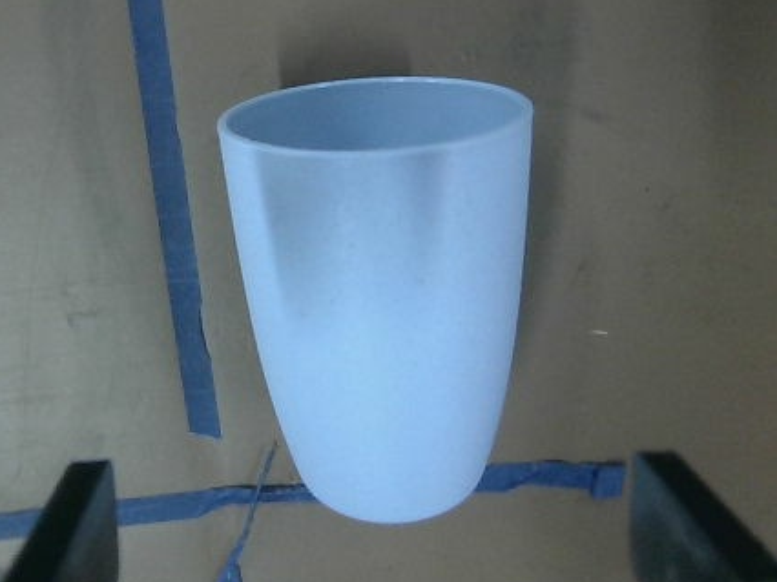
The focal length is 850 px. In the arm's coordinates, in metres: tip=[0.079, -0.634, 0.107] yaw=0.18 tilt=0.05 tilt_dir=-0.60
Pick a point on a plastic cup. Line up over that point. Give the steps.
Plastic cup: pixel (380, 190)
Where the gripper would land: (348, 383)
Offset right in the image ≈ 0.007 m
Offset up in the image ≈ 0.050 m
Image right, in the arm's axes = (cos(yaw), sin(yaw)) = (cos(0.18), sin(0.18)) = (0.984, 0.179)
Image up, in the arm's axes = (-sin(yaw), cos(yaw)) = (-0.179, 0.984)
Move = offset right × image right + offset up × image up = 0.007 × (0.984, 0.179) + 0.050 × (-0.179, 0.984) = (-0.002, 0.050) m
Goal = tip + move = (0.079, -0.634) + (-0.002, 0.050) = (0.077, -0.584) m
Length of the move = √((-0.002)² + 0.050²) = 0.050 m
Already lined up (within 0.02 m)? 0.050 ≥ 0.02, so no
